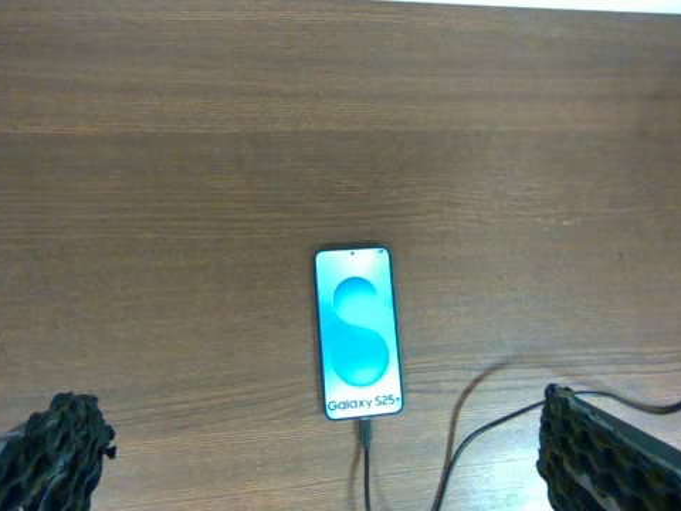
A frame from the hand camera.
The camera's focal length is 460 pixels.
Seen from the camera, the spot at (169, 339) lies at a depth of 16.2 in.
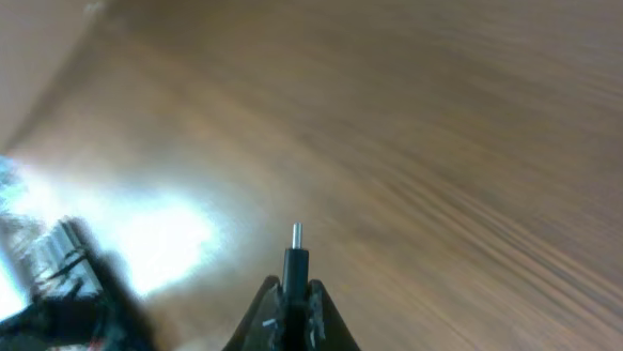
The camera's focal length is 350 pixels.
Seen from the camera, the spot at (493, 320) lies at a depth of 11.5 in.
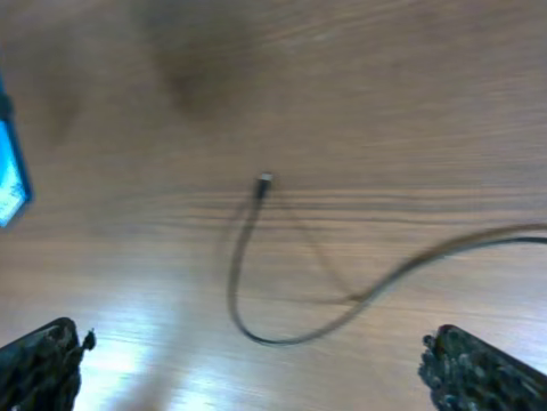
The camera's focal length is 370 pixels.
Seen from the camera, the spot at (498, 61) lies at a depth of 11.0 in.
